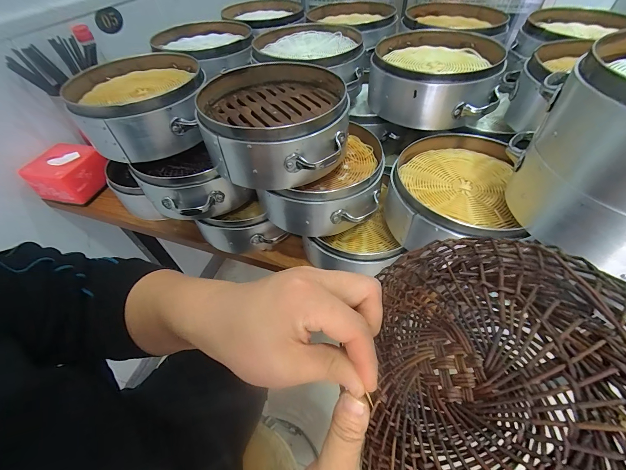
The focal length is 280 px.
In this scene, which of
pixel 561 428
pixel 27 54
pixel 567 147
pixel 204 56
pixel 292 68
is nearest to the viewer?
pixel 561 428

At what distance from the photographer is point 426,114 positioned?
0.43 m

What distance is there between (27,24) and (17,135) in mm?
220

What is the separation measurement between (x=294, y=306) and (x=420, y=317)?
0.09 m

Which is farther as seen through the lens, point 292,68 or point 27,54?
point 27,54

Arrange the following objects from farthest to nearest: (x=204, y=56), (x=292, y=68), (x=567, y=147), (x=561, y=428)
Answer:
(x=204, y=56) > (x=292, y=68) > (x=567, y=147) > (x=561, y=428)

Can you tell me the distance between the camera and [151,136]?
375mm

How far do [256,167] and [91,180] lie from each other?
448 mm

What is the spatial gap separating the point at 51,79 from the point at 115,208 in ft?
0.89

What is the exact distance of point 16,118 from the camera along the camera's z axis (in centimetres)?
51.7

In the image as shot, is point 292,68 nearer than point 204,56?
Yes

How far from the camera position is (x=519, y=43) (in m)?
0.52

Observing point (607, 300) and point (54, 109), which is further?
point (54, 109)

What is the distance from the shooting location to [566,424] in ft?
0.38

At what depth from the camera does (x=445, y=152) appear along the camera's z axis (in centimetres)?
42.6

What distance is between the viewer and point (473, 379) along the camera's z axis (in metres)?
0.15

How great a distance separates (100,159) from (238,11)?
0.49 meters

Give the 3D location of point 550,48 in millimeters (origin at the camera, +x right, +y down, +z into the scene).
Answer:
(364, -286, 424)

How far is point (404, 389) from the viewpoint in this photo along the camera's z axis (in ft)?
0.55

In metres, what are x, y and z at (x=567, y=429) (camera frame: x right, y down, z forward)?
(0.107, 0.082, 0.116)

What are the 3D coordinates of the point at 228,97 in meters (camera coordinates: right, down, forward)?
(-0.122, -0.200, 0.402)

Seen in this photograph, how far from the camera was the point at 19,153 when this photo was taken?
21.39 inches

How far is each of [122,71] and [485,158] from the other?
595 mm
